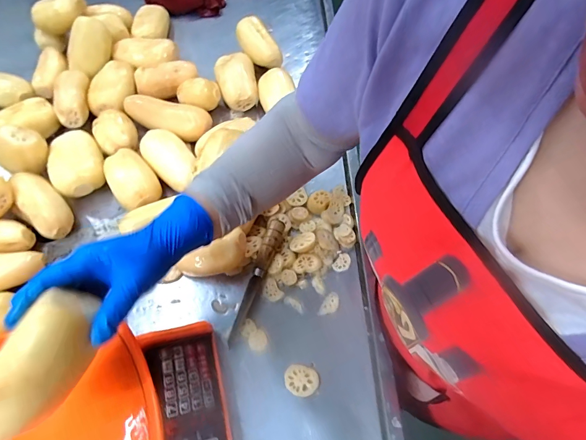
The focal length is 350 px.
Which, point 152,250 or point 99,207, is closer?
point 152,250

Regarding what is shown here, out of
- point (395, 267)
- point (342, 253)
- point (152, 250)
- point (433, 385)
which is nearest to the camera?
point (395, 267)

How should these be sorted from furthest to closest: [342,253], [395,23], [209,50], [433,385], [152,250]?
[209,50] → [342,253] → [433,385] → [152,250] → [395,23]

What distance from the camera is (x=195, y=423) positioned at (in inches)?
16.88

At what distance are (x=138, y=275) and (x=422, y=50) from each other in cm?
29.5

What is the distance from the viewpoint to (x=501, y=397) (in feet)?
0.753

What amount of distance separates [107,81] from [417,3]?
673 millimetres

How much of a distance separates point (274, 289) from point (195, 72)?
18.65 inches

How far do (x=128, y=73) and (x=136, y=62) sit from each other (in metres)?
0.062

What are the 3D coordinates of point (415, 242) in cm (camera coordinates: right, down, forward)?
(8.8, 1.6, 25.3)

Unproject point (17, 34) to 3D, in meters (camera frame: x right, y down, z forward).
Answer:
(-0.754, -0.507, 0.960)

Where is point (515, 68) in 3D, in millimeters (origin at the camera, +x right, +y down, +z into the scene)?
(119, -81, 187)

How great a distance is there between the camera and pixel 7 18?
3.129 feet

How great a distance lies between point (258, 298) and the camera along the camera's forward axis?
1.767ft

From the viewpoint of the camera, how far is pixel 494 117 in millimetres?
199

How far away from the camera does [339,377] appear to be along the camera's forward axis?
0.497 metres

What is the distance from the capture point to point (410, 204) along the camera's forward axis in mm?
251

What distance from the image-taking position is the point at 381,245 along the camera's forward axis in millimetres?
281

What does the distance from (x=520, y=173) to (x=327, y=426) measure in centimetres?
42.0

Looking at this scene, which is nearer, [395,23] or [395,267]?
[395,23]

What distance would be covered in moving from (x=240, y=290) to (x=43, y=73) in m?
0.629

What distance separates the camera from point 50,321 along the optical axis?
0.946 feet

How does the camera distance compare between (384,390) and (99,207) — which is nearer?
(384,390)
